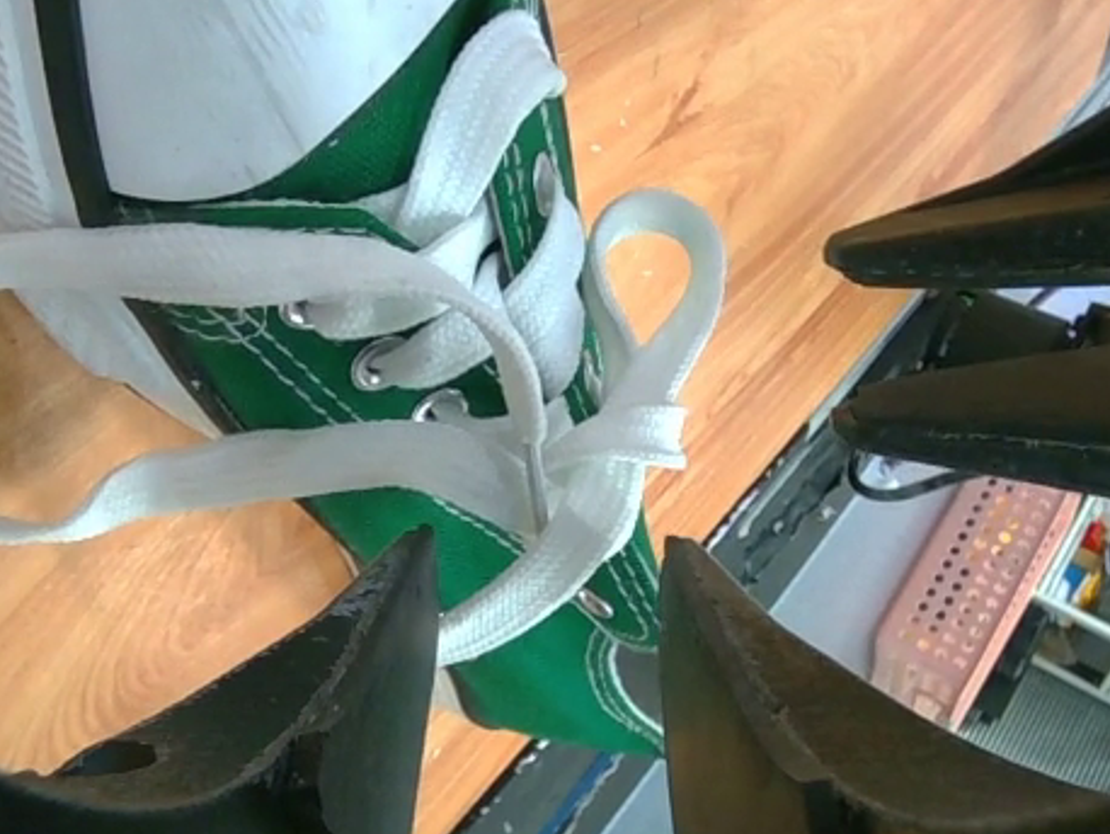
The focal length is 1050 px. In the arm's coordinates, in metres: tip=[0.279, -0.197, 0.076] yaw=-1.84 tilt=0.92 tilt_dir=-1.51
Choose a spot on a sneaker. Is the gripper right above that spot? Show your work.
Sneaker: pixel (219, 44)
Spot straight below the gripper: (546, 552)
Offset right in the picture ≈ -0.023 m
Offset up in the picture ≈ 0.071 m
Picture right, in the arm's axes = (cos(yaw), sin(yaw)) = (cos(-1.84), sin(-1.84)) = (-0.266, -0.964)
Picture up, in the arm's axes = (-sin(yaw), cos(yaw)) = (0.964, -0.266)
Move = offset right · picture right + offset up · picture up = -0.023 · (-0.266, -0.964) + 0.071 · (0.964, -0.266) = (0.075, 0.003) m
Target = tip + move = (0.279, -0.197) + (0.075, 0.003) = (0.354, -0.194) m
Length of the move = √(0.075² + 0.003²) = 0.075 m
Lined up (within 0.02 m)? 0.075 ≥ 0.02, so no
